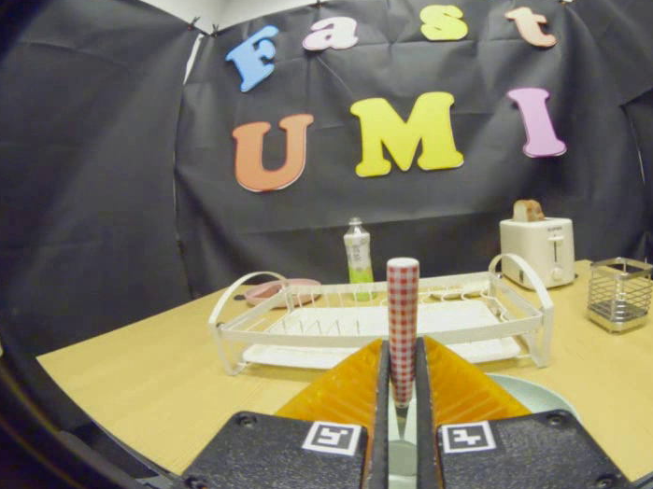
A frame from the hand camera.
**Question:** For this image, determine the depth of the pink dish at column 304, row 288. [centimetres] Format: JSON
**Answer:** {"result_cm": 58.4}

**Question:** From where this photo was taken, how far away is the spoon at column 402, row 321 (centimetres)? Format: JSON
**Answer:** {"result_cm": 12.0}

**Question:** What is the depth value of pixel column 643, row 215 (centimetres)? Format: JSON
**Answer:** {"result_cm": 61.7}

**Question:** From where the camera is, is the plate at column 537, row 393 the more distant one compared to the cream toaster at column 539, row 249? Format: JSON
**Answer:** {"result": false}

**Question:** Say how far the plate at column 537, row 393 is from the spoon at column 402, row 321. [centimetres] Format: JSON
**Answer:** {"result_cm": 21.3}

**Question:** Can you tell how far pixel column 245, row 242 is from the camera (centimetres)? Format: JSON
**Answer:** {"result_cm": 103.6}

